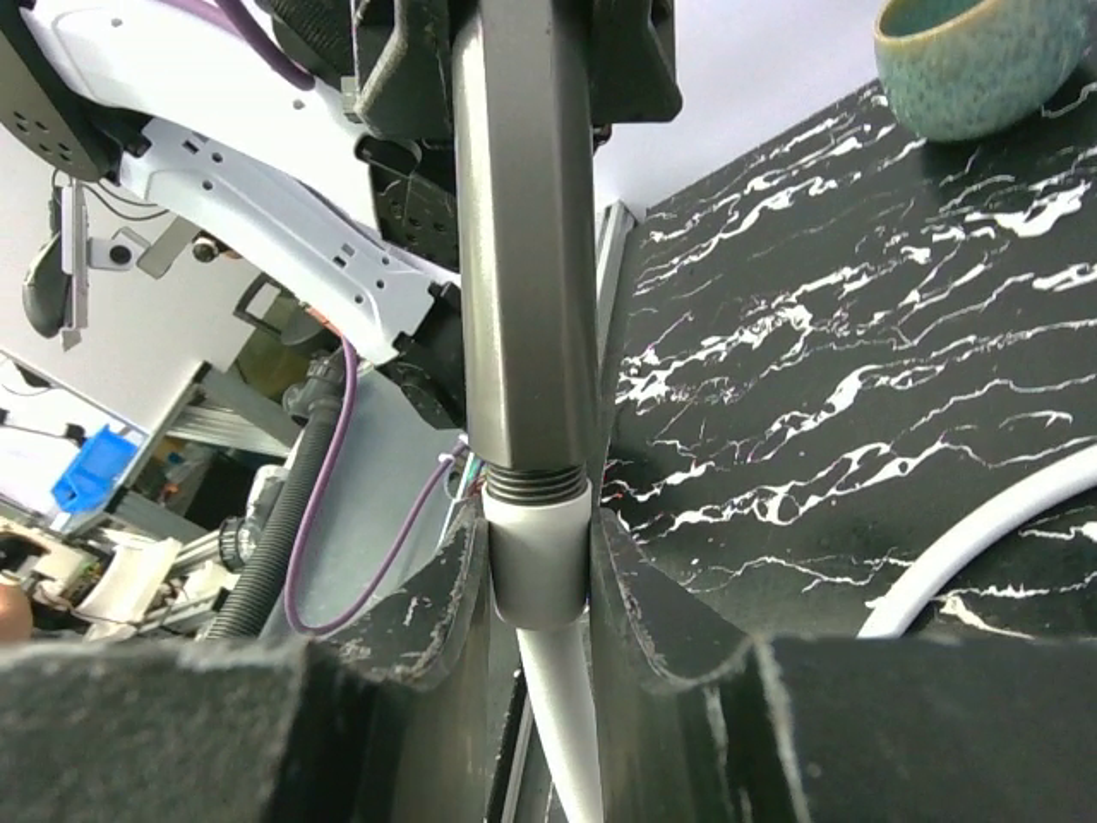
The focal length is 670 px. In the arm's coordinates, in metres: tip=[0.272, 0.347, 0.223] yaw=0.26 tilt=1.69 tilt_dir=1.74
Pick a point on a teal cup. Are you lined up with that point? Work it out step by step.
Teal cup: pixel (969, 67)
Going straight down, the gripper lands at: (881, 785)
Offset right in the picture ≈ 0.197 m
Offset up in the picture ≈ 0.318 m
Picture right, in the arm's axes = (cos(yaw), sin(yaw)) = (cos(0.26), sin(0.26)) = (0.966, 0.257)
Picture up, in the arm's axes = (-sin(yaw), cos(yaw)) = (-0.257, 0.966)
Move = offset right · picture right + offset up · picture up = 0.197 · (0.966, 0.257) + 0.318 · (-0.257, 0.966) = (0.109, 0.358) m
New position = tip + move = (0.272, 0.347) + (0.109, 0.358) = (0.381, 0.705) m
Distance to move = √(0.109² + 0.358²) = 0.374 m
Lined up (within 0.02 m)? 0.374 ≥ 0.02, so no
